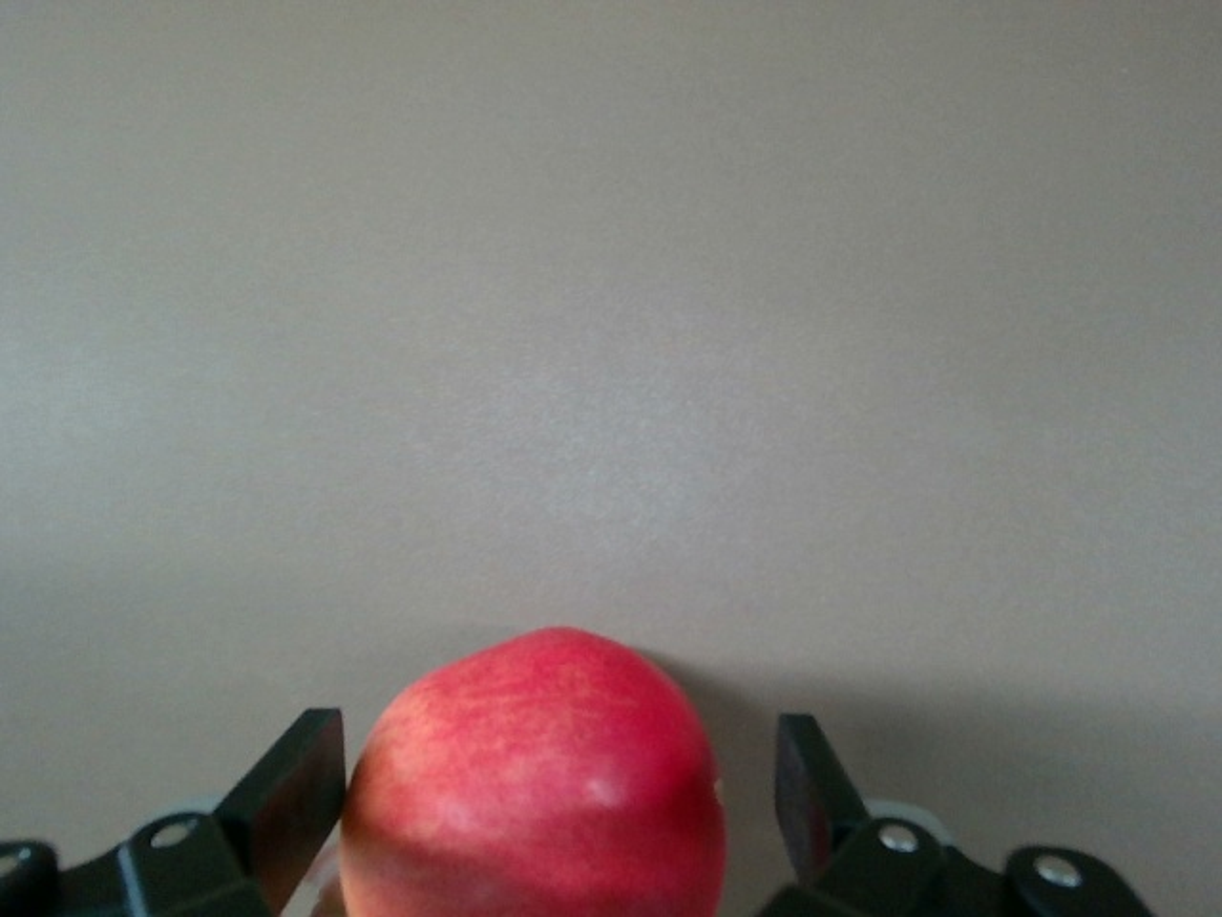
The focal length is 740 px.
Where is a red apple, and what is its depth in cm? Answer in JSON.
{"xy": [537, 782], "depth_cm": 13.5}
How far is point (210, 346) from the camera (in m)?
0.234
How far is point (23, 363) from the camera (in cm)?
24.1
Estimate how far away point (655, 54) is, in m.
0.225
